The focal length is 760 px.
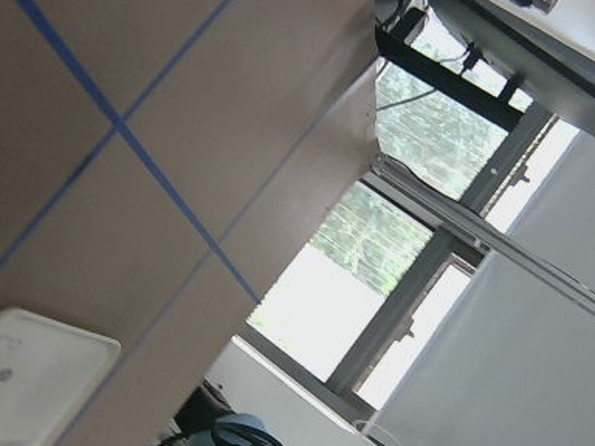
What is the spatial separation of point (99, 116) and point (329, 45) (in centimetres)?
37.3

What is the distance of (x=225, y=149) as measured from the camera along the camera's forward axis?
0.896 m

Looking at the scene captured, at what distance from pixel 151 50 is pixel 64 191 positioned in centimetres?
14.9

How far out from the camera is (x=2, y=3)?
0.538m

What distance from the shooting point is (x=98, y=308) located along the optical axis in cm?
87.0

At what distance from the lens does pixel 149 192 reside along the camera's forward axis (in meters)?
0.819

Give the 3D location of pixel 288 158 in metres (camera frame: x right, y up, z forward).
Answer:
(-0.011, 0.088, 1.051)

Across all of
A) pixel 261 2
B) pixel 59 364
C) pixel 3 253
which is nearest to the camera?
pixel 3 253

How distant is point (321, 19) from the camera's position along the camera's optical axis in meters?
0.907

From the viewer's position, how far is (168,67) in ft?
2.373

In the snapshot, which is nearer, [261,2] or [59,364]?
[261,2]

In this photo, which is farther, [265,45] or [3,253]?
[265,45]

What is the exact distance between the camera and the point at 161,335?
3.381ft

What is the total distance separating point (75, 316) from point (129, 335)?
0.131 m

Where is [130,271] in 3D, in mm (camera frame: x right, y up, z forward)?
(-190, -56, 883)

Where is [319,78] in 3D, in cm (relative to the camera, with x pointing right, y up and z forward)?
(3.0, 18.8, 98.9)

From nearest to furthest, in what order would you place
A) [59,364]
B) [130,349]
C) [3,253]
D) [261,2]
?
[3,253], [261,2], [59,364], [130,349]

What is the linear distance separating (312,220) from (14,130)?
2.245 feet

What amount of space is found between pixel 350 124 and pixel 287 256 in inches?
9.57

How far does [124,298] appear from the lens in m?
0.905

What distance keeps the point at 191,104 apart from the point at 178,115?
0.018m

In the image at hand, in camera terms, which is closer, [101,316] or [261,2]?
[261,2]

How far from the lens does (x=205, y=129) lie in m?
0.834
